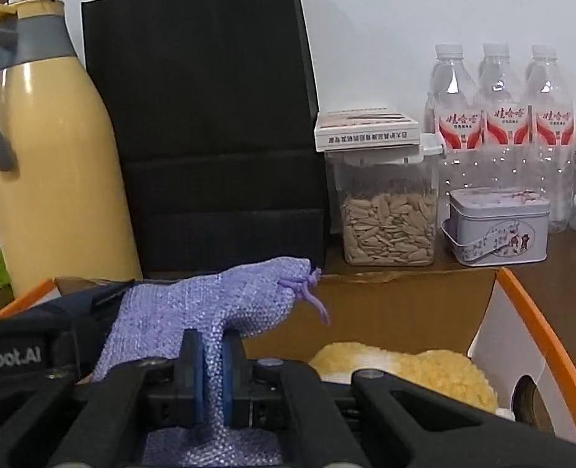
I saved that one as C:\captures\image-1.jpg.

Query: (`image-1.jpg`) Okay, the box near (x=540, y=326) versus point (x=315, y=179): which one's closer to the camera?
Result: The box near (x=540, y=326) is closer to the camera.
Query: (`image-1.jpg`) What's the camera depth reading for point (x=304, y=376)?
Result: Point (x=304, y=376) sits about 3.7 in away.
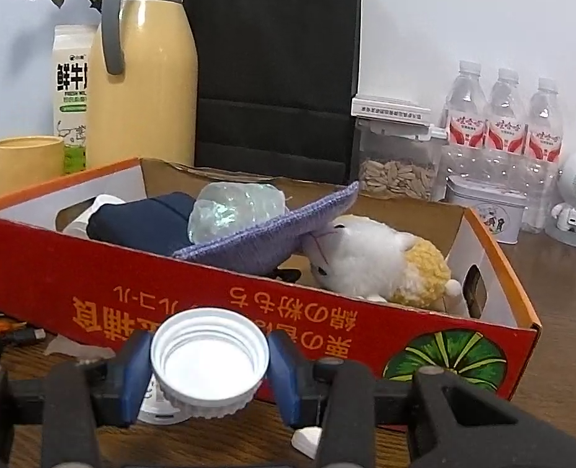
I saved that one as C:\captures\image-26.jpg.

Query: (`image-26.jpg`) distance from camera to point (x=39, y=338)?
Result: 9.5 in or so.
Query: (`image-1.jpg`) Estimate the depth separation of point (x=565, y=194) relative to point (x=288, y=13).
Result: 3.5 in more distance.
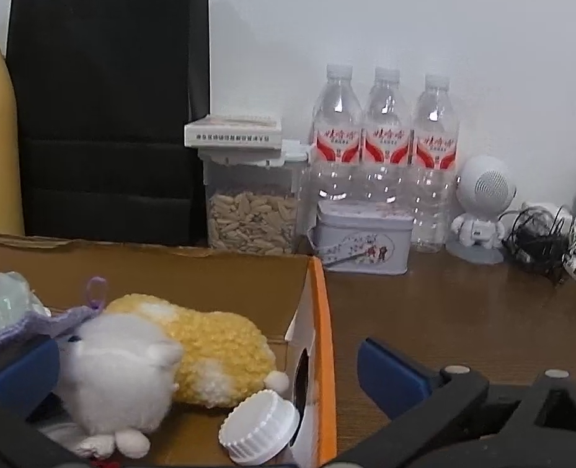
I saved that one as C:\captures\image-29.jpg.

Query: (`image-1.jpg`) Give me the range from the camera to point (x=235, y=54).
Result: That's 17.4 in.
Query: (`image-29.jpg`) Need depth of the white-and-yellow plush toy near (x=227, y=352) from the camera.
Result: It's about 9.3 in away.
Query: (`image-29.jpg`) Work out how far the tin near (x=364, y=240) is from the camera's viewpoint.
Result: 19.4 in from the camera.
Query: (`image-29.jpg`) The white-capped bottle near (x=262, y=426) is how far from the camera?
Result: It's 8.0 in away.
